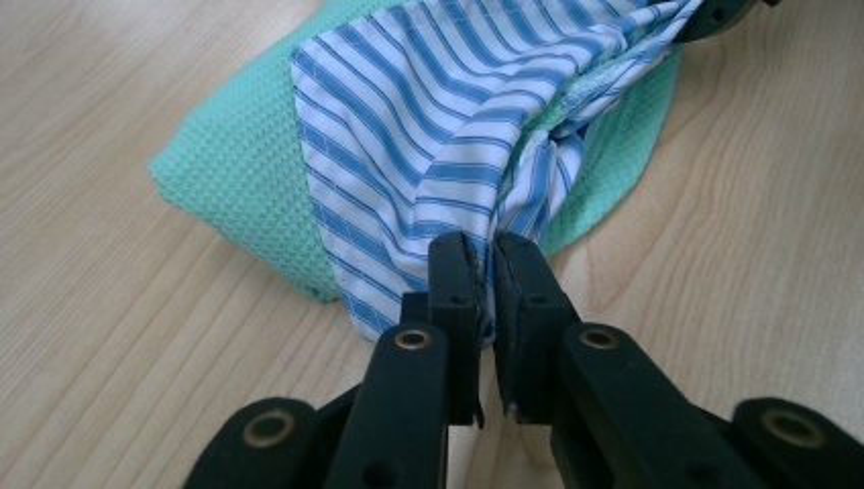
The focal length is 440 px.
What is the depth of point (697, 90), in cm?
14.1
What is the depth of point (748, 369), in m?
0.107
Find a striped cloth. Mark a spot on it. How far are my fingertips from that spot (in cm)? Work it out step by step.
Where the fingertips would meet: pixel (472, 270), depth ≈ 11.2 cm
Striped cloth: pixel (455, 90), depth ≈ 12.7 cm
Forward = object depth - fingertip depth = 12.7 - 11.2 = 1.5 cm
Right of the fingertips ≈ -0.3 cm
Down from the fingertips ≈ -5.1 cm
Total distance = √(forward² + right² + down²) = √(1.5² + (-0.3)² + (-5.1)²) = 5.3 cm
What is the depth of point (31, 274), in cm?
15.5
